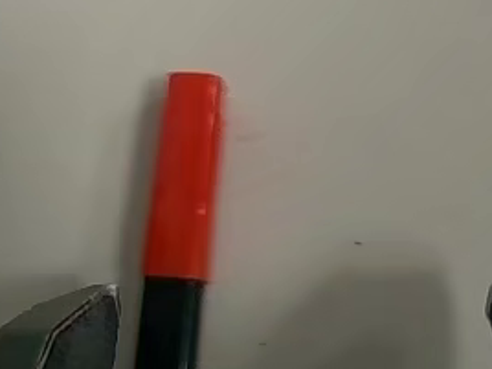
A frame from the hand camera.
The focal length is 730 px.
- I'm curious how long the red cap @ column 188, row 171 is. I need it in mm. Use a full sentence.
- The span of the red cap @ column 188, row 171 along its longest direction is 33 mm.
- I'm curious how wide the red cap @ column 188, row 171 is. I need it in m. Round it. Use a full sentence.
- For the red cap @ column 188, row 171, the width is 0.01 m.
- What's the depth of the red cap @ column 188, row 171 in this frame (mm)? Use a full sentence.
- The red cap @ column 188, row 171 appears at a camera distance of 114 mm.
